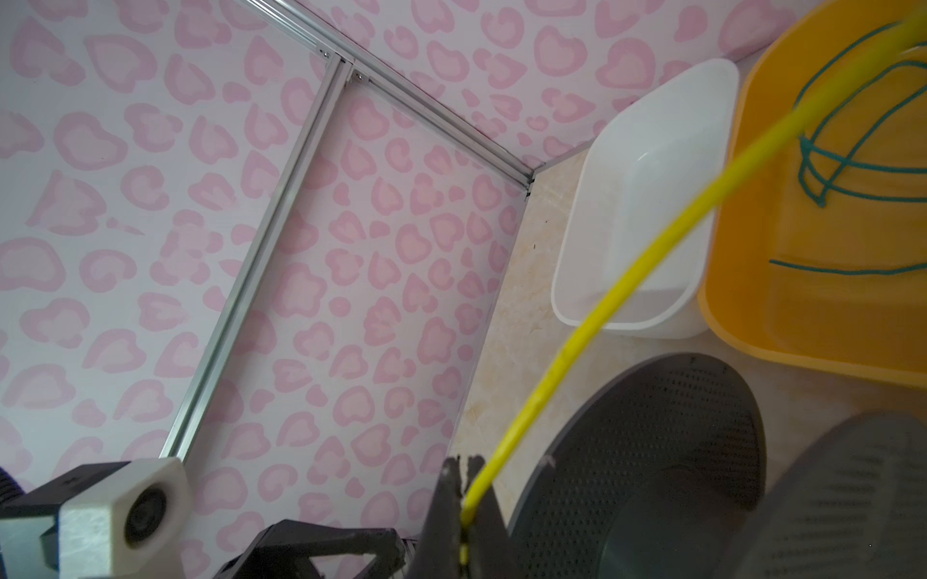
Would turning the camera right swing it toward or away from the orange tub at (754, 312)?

Toward.

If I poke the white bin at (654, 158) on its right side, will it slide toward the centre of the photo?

Yes.

